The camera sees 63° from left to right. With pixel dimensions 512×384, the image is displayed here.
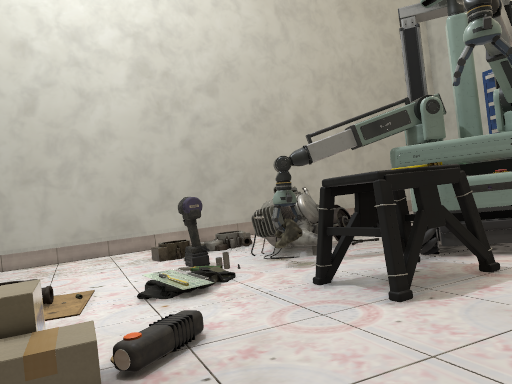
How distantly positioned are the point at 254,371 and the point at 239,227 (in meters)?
2.426

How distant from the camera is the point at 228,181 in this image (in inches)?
120.59

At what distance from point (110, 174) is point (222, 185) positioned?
2.541 ft

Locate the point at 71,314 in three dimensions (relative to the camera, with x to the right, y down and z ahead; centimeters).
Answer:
(-50.6, 33.6, 114.7)

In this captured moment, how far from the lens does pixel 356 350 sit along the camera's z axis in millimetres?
683

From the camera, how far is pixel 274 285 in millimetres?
1252

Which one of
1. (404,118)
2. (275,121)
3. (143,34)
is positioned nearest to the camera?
(404,118)

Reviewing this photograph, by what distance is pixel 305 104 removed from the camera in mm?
3360

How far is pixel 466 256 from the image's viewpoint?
1.368 metres

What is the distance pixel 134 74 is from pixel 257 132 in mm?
966

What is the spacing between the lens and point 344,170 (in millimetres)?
3470

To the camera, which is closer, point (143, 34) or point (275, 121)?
point (143, 34)

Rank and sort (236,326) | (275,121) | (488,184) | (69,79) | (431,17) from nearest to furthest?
(236,326), (488,184), (431,17), (69,79), (275,121)

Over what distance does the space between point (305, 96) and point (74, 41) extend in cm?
171.7

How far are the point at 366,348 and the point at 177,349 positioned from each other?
0.345 metres

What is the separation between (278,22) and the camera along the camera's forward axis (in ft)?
10.847

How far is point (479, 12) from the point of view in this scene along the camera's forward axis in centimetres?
109.8

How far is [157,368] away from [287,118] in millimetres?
2761

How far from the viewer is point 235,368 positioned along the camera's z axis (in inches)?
26.16

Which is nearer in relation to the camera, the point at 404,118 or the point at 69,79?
the point at 404,118

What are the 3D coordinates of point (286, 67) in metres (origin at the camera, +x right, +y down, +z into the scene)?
(0.242, -0.986, 3.311)

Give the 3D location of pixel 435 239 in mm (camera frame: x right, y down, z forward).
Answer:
(606, 160, 1412)

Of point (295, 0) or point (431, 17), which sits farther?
point (295, 0)
